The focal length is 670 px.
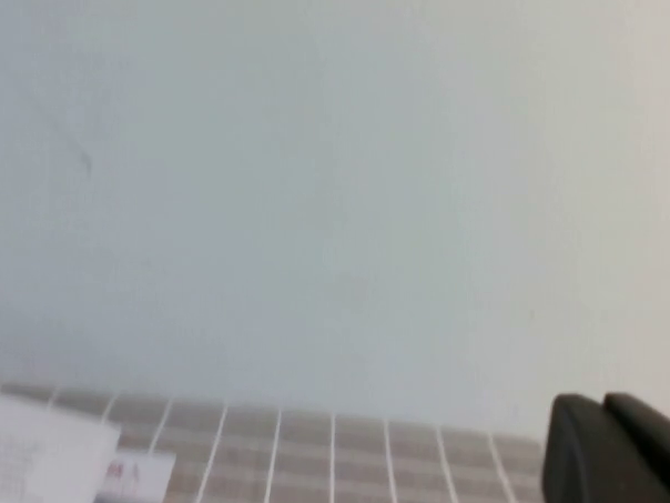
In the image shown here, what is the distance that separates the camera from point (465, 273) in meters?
0.539

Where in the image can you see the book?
(34, 459)

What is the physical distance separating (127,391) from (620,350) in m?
0.412

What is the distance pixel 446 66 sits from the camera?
0.478 meters

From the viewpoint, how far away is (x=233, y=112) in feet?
1.601

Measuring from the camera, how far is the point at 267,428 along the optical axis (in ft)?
1.791

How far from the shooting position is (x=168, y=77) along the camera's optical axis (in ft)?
1.568

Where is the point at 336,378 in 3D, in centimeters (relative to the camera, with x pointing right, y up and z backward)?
(0.1, -10.8, -57.1)

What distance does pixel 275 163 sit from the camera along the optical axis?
503 millimetres

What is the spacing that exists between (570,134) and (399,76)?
0.437 ft

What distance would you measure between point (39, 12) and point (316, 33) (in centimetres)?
18.8

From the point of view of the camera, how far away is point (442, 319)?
0.553 metres

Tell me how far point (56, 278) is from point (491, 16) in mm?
380

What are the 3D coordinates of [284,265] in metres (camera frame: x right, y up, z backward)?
(-0.040, -0.011, -0.535)

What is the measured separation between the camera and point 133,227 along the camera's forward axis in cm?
52.0
